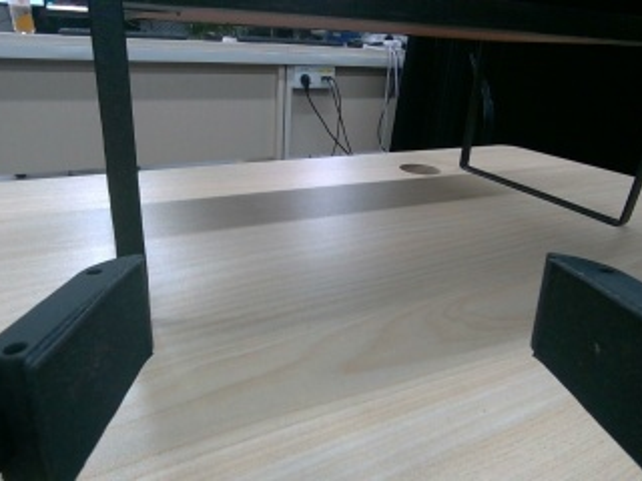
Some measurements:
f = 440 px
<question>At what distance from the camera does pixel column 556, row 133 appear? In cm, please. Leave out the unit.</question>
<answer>112.5</answer>
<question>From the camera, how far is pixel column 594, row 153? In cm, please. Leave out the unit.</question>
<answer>105.8</answer>
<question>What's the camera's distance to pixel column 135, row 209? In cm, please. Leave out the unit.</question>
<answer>23.7</answer>
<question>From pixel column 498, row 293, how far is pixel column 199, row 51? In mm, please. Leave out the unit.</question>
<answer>1248</answer>
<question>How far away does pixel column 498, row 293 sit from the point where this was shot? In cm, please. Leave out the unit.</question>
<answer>33.5</answer>
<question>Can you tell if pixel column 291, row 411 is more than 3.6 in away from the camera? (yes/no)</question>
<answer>Yes.</answer>
